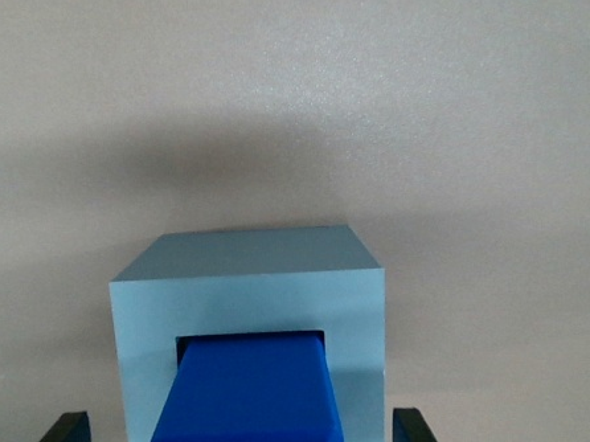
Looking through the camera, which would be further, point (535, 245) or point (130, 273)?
point (535, 245)

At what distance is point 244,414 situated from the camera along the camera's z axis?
0.423 ft

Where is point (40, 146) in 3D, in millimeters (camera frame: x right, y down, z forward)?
(-119, -35, 235)

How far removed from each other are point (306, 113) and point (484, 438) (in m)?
0.19

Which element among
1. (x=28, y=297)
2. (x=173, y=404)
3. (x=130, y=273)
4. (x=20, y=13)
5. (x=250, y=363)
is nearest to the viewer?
(x=173, y=404)

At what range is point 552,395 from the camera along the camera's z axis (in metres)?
0.27

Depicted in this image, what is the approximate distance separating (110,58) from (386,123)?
0.429 ft

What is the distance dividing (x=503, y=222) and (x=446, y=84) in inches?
2.87

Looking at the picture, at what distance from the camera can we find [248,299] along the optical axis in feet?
0.57

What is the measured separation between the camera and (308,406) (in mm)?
132

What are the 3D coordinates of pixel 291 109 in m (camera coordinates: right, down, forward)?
(-0.002, -0.052, 0.238)

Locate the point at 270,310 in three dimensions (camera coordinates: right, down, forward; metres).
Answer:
(-0.008, 0.031, 0.174)

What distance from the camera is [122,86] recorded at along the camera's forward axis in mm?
233

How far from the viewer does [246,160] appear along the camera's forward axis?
0.24 metres

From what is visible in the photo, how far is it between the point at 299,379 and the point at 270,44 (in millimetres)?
153

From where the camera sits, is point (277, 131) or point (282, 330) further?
point (277, 131)

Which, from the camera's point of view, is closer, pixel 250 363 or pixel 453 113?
pixel 250 363

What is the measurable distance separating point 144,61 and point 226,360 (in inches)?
5.71

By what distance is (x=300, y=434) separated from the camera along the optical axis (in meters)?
0.12

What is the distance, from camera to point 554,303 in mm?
260

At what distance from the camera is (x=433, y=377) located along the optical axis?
10.37 inches

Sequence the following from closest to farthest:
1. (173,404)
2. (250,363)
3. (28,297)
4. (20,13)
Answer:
1. (173,404)
2. (250,363)
3. (20,13)
4. (28,297)

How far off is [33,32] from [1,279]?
0.12m
